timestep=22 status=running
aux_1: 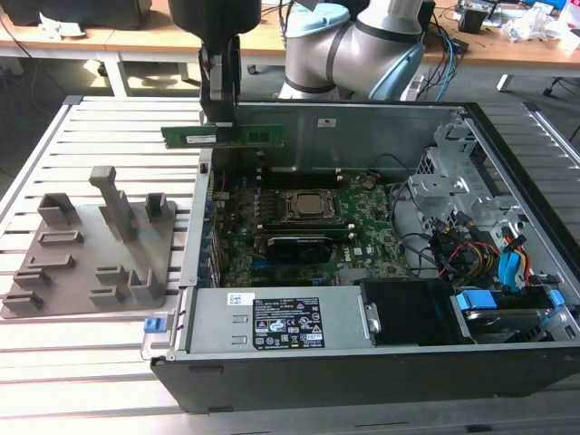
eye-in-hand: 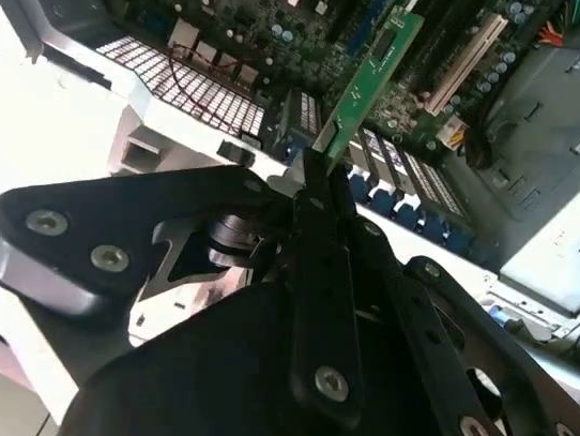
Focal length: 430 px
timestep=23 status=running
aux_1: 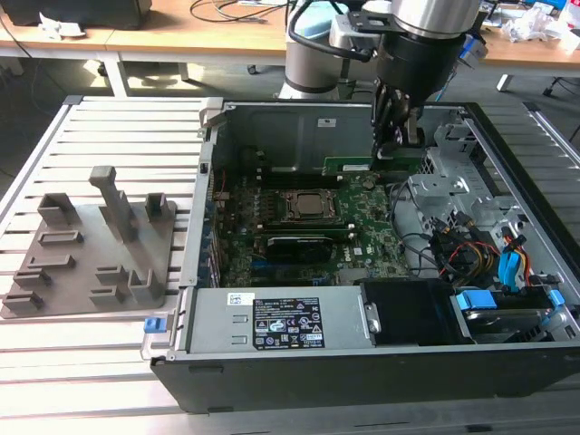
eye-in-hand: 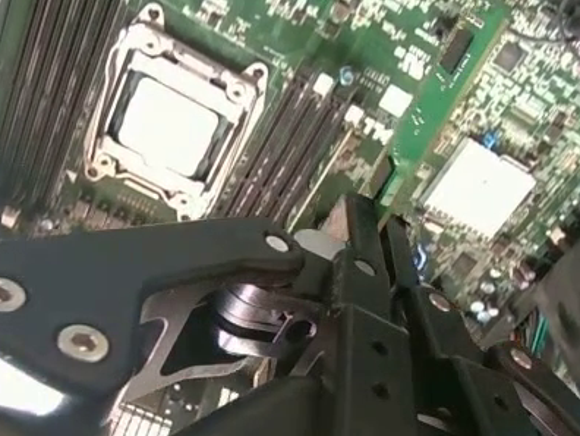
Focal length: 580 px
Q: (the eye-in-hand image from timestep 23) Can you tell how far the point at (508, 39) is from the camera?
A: 27.8 cm
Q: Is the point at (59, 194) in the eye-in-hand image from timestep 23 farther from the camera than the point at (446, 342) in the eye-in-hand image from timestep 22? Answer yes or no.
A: yes
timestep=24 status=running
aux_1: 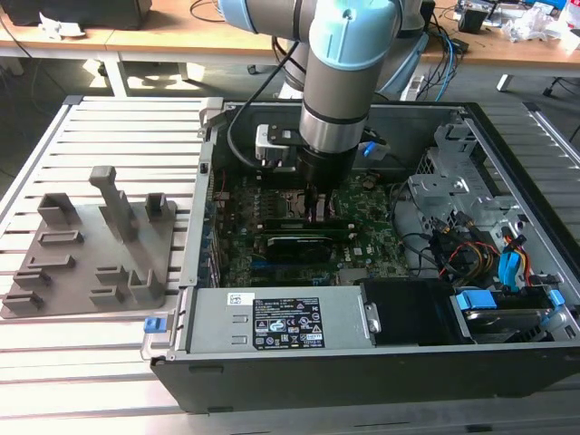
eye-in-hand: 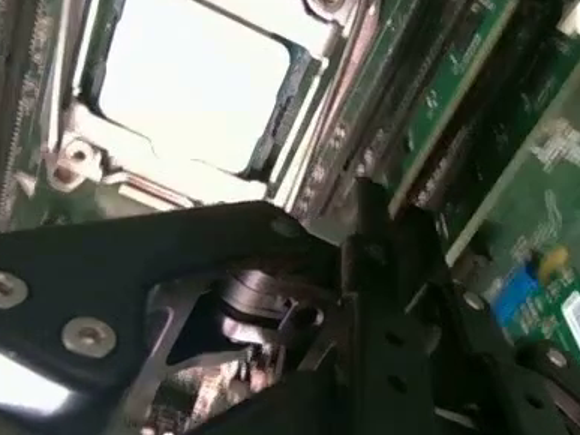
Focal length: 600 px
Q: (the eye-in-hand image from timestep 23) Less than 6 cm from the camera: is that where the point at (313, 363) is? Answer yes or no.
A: no
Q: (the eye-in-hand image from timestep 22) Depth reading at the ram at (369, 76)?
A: 15.3 cm
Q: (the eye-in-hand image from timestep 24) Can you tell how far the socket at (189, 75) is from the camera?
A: 16.1 cm
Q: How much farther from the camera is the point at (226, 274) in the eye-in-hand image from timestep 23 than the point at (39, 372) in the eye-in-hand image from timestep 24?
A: 3.8 cm
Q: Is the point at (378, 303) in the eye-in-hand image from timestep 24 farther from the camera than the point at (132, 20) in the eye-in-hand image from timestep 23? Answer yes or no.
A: no
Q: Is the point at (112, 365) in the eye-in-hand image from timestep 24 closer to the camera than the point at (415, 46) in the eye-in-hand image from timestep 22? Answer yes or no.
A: yes
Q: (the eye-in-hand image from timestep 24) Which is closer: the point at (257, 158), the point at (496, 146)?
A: the point at (496, 146)
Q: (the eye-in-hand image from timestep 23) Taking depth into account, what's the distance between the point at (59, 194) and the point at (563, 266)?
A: 28.0 cm
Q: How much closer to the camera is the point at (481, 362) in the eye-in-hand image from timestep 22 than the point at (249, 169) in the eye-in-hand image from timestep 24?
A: 6.8 cm
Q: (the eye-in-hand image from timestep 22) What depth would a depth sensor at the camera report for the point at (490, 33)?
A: 30.8 cm
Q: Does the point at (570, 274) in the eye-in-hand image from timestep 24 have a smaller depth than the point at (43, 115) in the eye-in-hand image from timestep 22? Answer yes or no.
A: yes
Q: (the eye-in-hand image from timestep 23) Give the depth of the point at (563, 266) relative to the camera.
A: 29.5 cm
